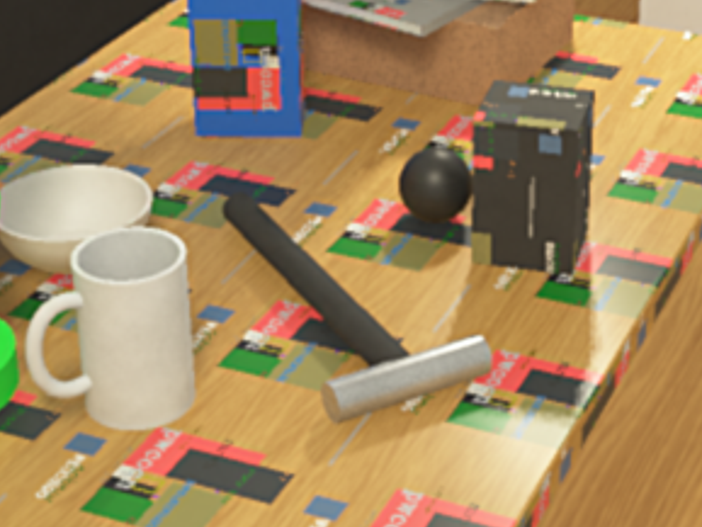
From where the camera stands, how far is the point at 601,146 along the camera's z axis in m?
1.46

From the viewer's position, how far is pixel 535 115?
124.7 centimetres

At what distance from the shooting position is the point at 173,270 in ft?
3.60

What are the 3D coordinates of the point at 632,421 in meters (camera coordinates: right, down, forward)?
(0.360, 0.202, 2.299)

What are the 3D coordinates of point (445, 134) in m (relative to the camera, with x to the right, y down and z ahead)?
(0.078, -0.106, 1.486)

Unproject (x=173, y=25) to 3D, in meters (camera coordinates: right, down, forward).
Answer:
(-0.167, -0.224, 1.697)

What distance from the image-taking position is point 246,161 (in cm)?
145.1

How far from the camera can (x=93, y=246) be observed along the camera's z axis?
3.720 feet

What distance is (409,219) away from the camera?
136.2 centimetres

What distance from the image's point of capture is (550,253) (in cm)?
128.1

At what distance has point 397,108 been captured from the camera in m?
1.53

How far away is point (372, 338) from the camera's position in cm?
117.6
